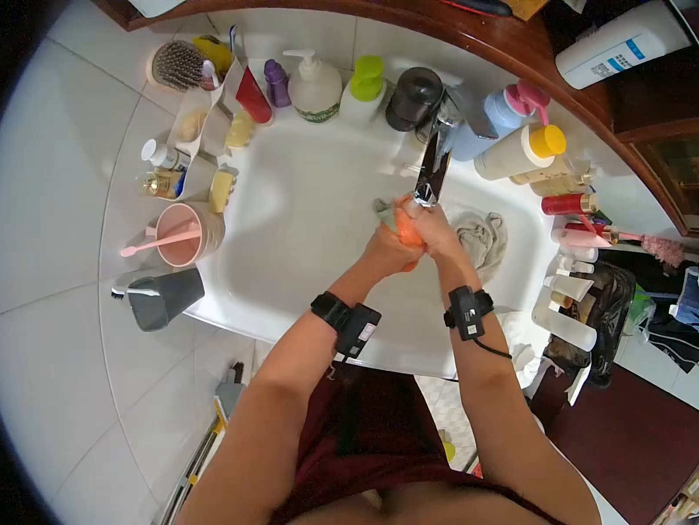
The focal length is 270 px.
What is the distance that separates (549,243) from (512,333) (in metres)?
0.21

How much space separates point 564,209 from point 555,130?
0.21 metres

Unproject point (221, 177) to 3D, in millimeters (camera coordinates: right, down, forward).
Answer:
(-214, -138, 394)

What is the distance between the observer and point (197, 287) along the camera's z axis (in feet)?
1.41

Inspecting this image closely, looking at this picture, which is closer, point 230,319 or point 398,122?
point 398,122

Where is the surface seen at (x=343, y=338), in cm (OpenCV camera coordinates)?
(-0.9, 9.8, 33.8)

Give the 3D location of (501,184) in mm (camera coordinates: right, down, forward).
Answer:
(294, -157, 454)

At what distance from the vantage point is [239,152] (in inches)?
16.52

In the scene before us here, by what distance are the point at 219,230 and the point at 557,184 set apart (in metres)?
0.59

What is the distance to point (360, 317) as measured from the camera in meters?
0.34

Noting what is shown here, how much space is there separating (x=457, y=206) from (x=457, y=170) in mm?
113

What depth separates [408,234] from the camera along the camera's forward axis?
0.41m

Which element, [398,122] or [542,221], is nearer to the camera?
[398,122]

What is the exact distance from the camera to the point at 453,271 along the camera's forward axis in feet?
1.24

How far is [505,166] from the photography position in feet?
1.17

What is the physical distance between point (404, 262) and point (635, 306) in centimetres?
82.6

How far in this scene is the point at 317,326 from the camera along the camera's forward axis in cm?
34.8

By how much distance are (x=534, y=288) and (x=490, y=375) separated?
0.28 metres

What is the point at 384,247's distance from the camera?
40.4cm

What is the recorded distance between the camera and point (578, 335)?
12.92 inches
